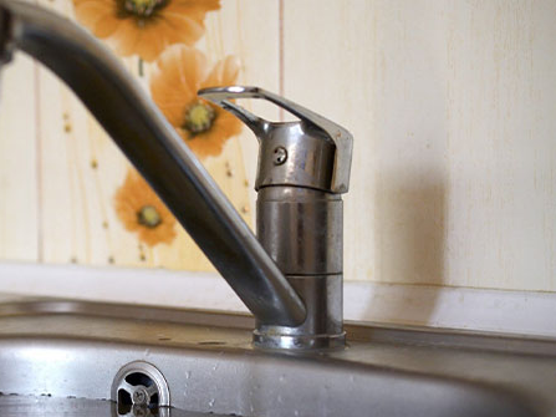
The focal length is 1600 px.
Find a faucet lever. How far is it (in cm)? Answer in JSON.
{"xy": [301, 113], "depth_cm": 84.9}
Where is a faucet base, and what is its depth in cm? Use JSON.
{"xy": [297, 341], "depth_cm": 87.2}
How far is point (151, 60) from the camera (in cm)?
109.3
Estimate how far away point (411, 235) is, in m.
0.959
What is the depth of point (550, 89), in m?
0.897
